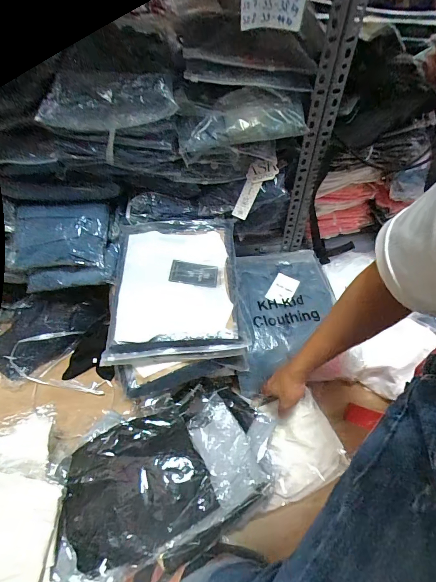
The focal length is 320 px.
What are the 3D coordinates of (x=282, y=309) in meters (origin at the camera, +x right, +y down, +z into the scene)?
(0.148, 0.042, 0.735)

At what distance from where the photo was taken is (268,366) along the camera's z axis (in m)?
0.697

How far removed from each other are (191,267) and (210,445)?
0.349 meters

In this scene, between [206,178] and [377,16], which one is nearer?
[206,178]

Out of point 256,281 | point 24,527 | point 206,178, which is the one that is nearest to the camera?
point 24,527

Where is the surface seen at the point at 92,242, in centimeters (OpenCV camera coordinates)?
(-27.4, -10.5, 70.3)

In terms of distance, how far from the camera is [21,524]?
1.694 ft

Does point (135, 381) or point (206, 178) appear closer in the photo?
point (135, 381)

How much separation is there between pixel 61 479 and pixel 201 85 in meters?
0.723

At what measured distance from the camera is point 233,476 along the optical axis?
0.546m

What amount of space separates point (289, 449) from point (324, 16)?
3.675 ft

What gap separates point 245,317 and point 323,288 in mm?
215

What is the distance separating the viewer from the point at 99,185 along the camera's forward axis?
690 mm

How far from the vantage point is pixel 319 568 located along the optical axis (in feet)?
0.684

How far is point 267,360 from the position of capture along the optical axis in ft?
2.282

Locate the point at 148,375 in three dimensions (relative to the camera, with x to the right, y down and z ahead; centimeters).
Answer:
(-13.5, 16.4, 62.4)

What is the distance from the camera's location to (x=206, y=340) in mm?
595

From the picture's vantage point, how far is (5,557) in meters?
0.497

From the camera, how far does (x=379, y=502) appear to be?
23.5cm

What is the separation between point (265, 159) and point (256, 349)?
0.396 meters

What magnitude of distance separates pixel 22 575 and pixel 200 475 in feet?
0.980

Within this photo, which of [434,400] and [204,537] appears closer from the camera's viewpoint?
[434,400]

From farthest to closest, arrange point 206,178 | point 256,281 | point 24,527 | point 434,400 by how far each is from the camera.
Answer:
point 256,281, point 206,178, point 24,527, point 434,400
